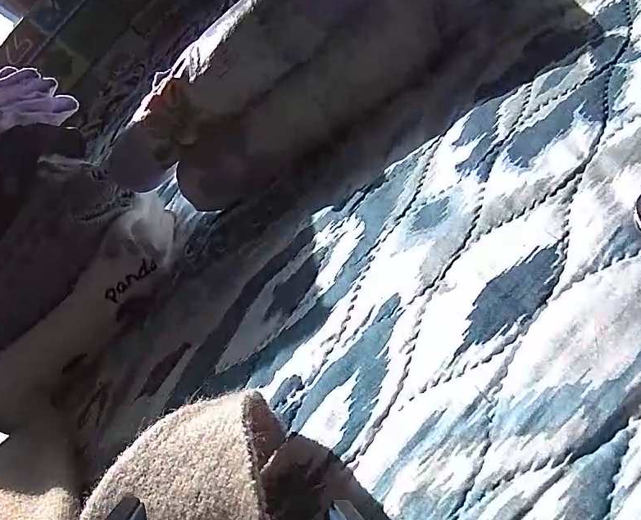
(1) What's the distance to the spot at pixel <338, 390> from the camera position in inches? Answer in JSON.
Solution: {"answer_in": 8.0}
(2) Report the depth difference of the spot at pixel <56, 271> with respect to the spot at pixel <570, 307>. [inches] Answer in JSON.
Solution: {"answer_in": 10.1}
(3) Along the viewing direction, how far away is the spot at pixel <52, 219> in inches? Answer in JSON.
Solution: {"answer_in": 16.2}
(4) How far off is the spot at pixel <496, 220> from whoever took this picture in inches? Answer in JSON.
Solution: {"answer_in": 7.9}
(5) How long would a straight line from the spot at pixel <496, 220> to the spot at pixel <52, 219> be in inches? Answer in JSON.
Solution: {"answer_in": 12.9}
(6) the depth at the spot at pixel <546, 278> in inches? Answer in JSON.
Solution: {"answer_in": 6.6}
